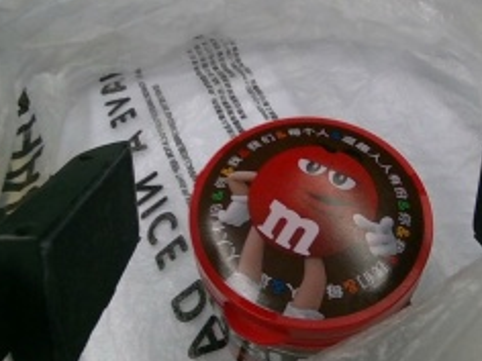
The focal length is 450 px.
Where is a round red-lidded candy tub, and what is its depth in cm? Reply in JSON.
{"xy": [309, 221], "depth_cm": 11.0}
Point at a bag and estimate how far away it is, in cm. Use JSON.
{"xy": [172, 25], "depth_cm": 24.6}
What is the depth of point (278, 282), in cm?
10.3
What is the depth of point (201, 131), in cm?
22.9
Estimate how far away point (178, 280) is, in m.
0.178
